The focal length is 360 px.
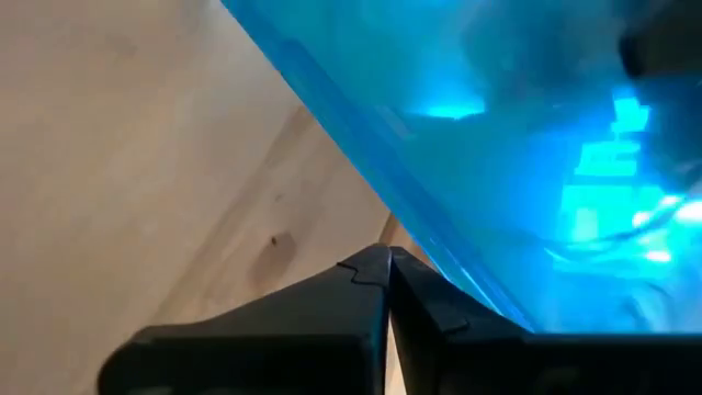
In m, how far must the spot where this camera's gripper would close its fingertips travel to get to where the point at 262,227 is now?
0.05

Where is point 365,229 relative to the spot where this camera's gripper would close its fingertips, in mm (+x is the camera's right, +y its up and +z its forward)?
(-4, 1, 86)

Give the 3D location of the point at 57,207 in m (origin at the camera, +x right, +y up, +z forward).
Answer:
(-0.062, -0.002, 0.074)

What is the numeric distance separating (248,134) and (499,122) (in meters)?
0.09

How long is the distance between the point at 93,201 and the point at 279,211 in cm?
6.3

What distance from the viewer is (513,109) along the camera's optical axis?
12.3cm

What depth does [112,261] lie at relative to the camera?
0.08 meters

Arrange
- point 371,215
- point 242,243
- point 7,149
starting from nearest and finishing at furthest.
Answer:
point 7,149 → point 242,243 → point 371,215

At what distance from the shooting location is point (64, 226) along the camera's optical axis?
75 millimetres

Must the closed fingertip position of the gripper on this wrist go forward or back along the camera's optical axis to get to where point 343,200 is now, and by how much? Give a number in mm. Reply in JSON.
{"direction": "forward", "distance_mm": 65}

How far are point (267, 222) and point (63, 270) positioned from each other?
62mm

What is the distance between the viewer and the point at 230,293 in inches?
4.57

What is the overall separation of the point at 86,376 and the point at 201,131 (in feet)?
0.22

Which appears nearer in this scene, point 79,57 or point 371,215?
point 79,57

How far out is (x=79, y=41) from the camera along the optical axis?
75 mm

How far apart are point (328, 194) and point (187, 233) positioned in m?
0.07

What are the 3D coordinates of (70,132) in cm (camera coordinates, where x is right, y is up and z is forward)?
(-6.1, 1.4, 7.5)

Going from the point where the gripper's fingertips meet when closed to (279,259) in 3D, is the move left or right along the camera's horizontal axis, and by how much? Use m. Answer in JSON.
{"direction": "left", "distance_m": 0.039}

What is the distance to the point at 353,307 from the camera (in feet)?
0.20

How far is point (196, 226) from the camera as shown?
0.339 ft

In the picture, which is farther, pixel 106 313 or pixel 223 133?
pixel 223 133

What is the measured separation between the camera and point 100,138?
0.08 metres

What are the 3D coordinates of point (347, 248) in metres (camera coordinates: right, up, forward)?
(-0.004, -0.026, 0.180)

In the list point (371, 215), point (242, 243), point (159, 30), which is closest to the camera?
point (159, 30)

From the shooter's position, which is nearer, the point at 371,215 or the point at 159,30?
the point at 159,30

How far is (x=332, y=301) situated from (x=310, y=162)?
94 millimetres

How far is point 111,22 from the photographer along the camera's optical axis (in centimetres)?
8.0
